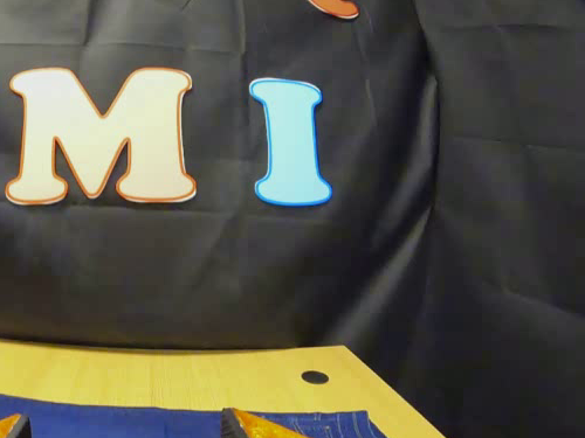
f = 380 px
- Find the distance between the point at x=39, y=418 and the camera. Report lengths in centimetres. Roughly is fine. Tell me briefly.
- The camera sees the point at x=39, y=418 at a depth of 37 cm.
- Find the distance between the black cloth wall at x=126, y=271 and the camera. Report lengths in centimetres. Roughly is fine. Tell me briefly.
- The camera sees the black cloth wall at x=126, y=271 at a depth of 65 cm.
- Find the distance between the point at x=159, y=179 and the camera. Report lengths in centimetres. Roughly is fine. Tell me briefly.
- The camera sees the point at x=159, y=179 at a depth of 66 cm.
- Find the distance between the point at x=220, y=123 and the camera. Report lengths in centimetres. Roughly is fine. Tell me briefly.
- The camera sees the point at x=220, y=123 at a depth of 72 cm.
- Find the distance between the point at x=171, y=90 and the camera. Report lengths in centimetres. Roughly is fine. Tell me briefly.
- The camera sees the point at x=171, y=90 at a depth of 68 cm.
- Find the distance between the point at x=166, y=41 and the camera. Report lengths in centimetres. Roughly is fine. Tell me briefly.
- The camera sees the point at x=166, y=41 at a depth of 69 cm.
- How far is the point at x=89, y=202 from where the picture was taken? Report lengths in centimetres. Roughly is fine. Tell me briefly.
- The estimated depth of the point at x=89, y=202 from the camera is 61 cm.
